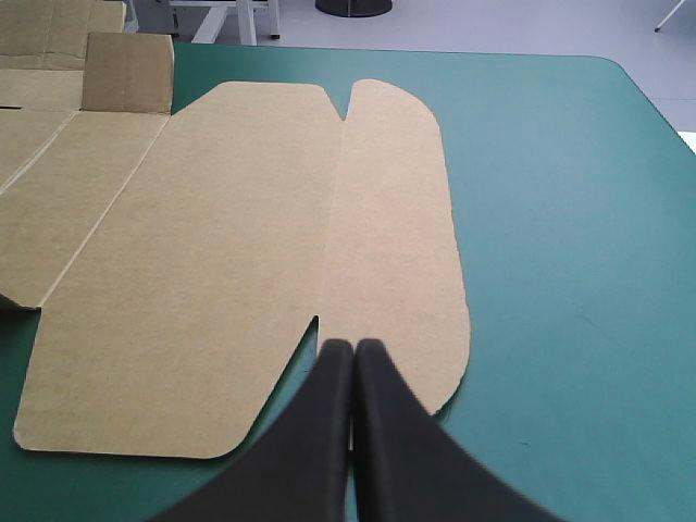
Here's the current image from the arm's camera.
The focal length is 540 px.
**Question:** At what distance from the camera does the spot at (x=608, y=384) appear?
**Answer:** 0.319 meters.

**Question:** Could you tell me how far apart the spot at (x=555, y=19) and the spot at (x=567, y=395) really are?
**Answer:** 3.362 meters.

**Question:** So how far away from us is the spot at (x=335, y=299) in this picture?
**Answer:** 0.360 meters.

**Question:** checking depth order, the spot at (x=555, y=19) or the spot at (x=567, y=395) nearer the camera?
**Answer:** The spot at (x=567, y=395).

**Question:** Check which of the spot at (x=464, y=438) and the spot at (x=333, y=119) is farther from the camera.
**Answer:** The spot at (x=333, y=119).

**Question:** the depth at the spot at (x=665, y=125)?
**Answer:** 0.579 meters.

